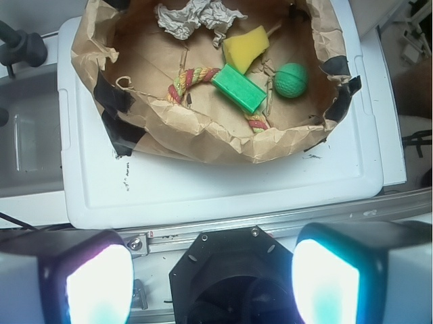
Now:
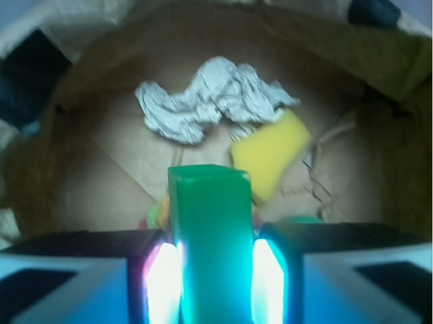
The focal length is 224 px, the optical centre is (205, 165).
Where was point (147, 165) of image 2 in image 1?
[166, 60]
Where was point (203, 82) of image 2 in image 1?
[193, 4]
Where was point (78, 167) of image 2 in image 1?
[126, 65]
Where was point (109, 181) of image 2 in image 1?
[144, 71]
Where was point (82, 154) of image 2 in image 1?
[128, 58]
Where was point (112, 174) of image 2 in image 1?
[146, 67]
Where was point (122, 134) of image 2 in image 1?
[150, 45]
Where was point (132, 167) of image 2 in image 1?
[157, 62]
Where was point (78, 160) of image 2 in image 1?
[125, 61]
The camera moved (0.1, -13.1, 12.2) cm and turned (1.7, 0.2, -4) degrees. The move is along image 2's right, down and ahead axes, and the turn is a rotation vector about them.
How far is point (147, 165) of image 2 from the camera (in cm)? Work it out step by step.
In image 1: (166, 60)
Lens distortion: small
With the camera's turn undone = (166, 60) rotated by (-1.7, -0.2, 4) degrees = (173, 65)
Disparity in y = 65 − 165 = -100 px
Pixels from centre = 65 − 165 = -100 px
Depth = (focal length × move down − pixels from centre × move ahead) / disparity = (224 × (-13.1) − (-100) × 12.2) / (-100) = (-2934.4 − (-1220)) / (-100) = -1714.4 / (-100) = 17.1 cm
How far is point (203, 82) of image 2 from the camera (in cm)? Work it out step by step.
In image 1: (193, 4)
Lens distortion: too large to triangulate
Depth by eye ≈ 13.8 cm
